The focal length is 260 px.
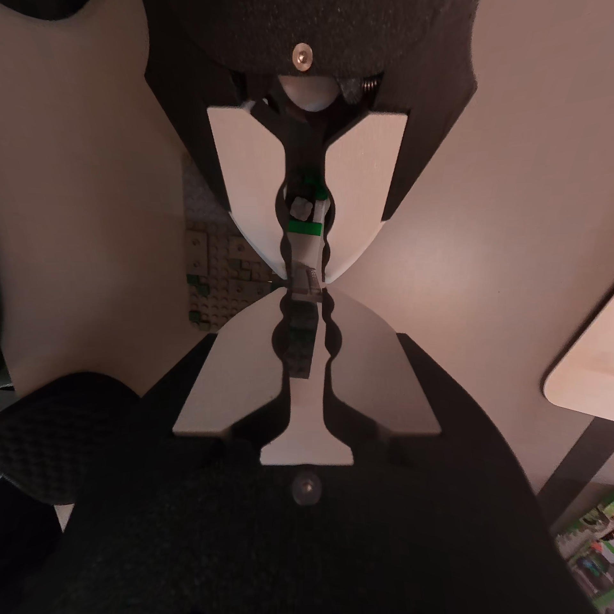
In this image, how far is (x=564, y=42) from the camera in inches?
5.81

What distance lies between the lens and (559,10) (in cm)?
14.2

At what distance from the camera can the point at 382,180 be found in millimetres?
100

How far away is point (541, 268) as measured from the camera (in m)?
0.199

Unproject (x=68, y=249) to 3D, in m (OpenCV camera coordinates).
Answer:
(-0.180, -0.043, 0.195)

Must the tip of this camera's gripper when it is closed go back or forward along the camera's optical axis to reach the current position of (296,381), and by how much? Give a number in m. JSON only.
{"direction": "forward", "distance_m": 0.098}

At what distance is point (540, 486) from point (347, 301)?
0.375 meters

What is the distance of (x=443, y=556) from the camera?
4.1 cm

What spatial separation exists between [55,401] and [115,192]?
190 mm

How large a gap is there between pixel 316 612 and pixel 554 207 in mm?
253

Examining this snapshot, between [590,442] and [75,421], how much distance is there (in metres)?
0.510

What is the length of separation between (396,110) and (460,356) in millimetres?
212

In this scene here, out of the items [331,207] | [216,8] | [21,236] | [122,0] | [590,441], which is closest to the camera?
[216,8]

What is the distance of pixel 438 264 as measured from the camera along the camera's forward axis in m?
0.198

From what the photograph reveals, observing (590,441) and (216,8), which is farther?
(590,441)

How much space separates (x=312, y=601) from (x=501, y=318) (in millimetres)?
243

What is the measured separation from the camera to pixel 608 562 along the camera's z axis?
28.5cm

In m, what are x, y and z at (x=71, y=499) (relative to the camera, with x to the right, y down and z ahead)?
(-0.254, 0.207, 0.277)

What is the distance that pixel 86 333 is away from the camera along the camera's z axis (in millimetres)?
222

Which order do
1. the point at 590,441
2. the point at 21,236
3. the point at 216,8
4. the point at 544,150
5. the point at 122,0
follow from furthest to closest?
the point at 590,441 > the point at 21,236 > the point at 544,150 > the point at 122,0 > the point at 216,8

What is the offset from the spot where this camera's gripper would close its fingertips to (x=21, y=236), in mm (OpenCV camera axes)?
(-212, -44, 47)

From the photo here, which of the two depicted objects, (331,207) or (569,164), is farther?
(569,164)

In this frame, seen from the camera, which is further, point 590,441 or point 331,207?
point 590,441

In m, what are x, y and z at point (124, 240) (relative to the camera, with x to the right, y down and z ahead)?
(-0.136, -0.050, 0.192)

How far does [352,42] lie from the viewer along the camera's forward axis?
2.72 inches

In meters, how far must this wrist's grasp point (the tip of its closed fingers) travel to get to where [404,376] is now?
0.078

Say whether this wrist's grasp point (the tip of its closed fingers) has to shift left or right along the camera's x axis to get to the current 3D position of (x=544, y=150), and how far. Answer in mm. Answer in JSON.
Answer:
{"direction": "right", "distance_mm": 155}
